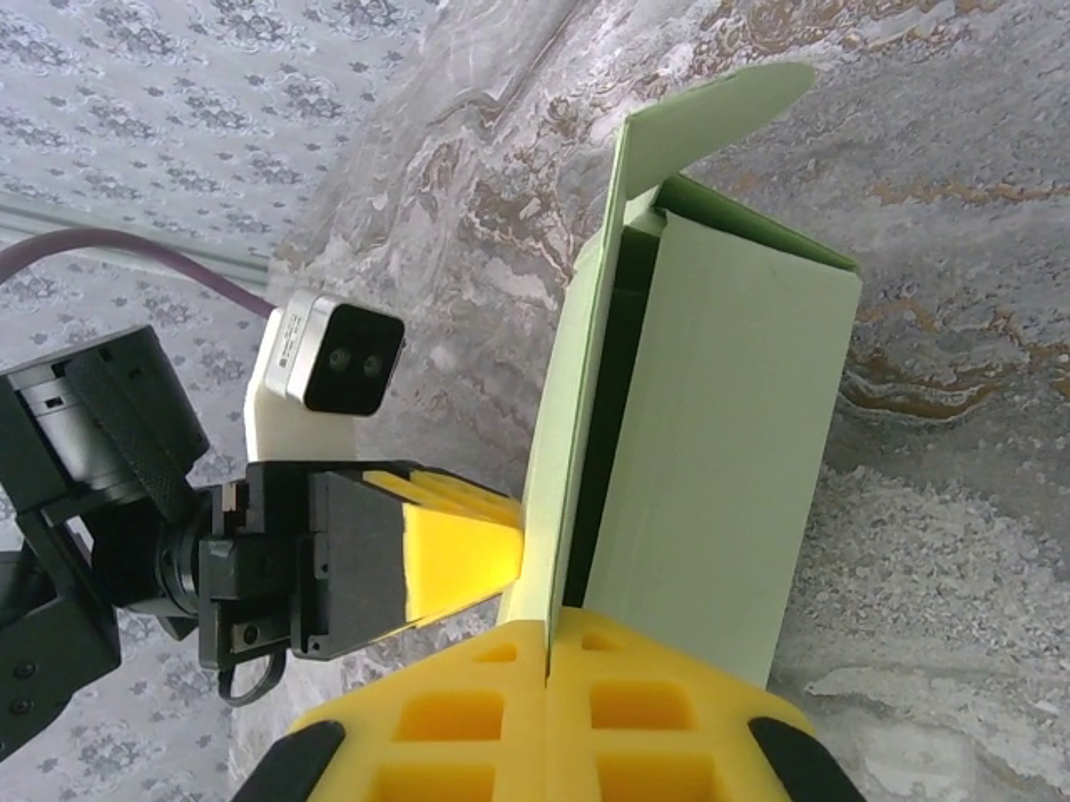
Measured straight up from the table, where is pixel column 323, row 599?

8.4 cm

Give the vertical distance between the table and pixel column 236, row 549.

11.3 cm

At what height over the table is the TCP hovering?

10.1 cm

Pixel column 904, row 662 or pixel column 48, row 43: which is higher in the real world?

Pixel column 48, row 43

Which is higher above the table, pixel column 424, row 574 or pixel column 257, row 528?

Pixel column 257, row 528

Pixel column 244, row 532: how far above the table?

10.9 cm

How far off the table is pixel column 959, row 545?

0.0 cm

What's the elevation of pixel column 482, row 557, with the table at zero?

5.4 cm

